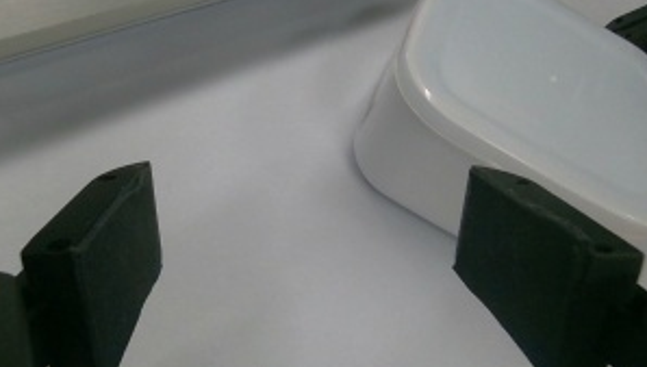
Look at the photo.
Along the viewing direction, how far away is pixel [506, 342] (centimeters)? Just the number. 21
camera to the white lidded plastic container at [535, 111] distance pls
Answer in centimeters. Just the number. 19
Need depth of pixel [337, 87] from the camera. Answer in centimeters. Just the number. 25
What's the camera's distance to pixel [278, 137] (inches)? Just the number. 9
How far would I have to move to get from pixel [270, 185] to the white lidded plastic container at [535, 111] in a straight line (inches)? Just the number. 4
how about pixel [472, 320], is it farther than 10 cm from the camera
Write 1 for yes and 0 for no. 1
